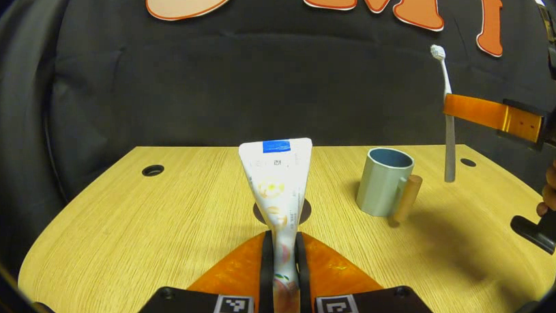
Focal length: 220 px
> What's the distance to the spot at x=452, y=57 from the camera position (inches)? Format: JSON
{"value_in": 16.9}
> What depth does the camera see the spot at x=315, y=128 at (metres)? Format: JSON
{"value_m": 0.570}
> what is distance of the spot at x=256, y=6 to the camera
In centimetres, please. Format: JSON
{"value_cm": 38.9}
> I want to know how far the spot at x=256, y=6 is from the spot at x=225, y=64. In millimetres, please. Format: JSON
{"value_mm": 180}
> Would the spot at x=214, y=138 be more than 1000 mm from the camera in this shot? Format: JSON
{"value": false}
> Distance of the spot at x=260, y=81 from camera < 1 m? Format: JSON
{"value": true}
